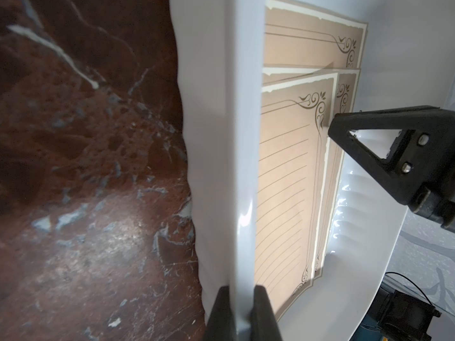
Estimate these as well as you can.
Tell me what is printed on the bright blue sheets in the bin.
The sheets are beige rather than bright blue, and they have printed lines and scrollwork corners.

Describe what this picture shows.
A white plastic bin holding beige lined sheets with decorative scrollwork sits on a dark reddish-brown marbled surface, with black gripper parts in view.

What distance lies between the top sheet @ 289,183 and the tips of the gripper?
About 10.7 cm from the top sheet @ 289,183.

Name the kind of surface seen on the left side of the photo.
Dark reddish-brown marbled surface

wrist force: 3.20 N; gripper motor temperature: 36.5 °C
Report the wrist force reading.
The wrist force reading is 3.20 N.

